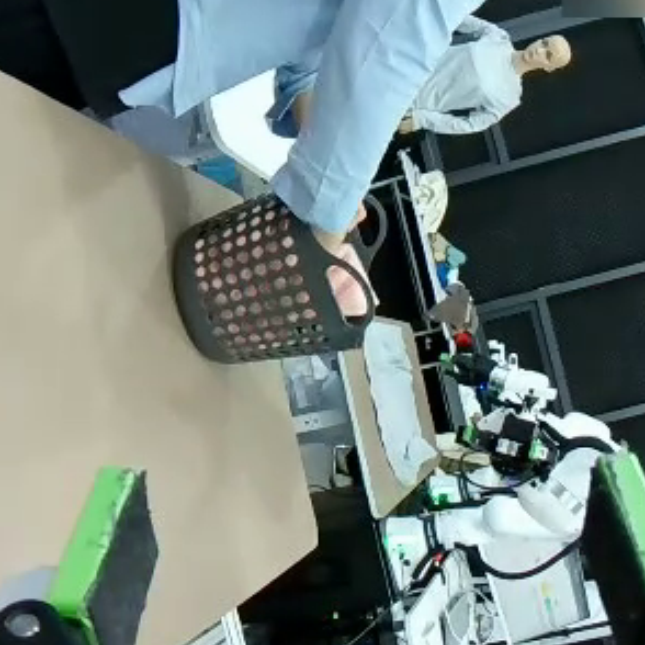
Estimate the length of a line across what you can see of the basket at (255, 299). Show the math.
Actual size ≈ 19.5 cm
Edges: (260, 199), (283, 355)
Size in pixels = √((283 − 260)² + (355 − 199)²) = 158 px
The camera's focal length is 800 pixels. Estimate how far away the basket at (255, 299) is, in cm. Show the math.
Depth = focal length × actual size / size in pixels = 800 × 19.5 / 158 = 98.7 cm
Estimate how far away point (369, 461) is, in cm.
216.2
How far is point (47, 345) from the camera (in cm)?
68.3
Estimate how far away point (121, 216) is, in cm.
89.1
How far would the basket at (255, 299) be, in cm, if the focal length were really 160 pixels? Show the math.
Depth = focal length × actual size / size in pixels = 160 × 19.5 / 158 = 19.7 cm
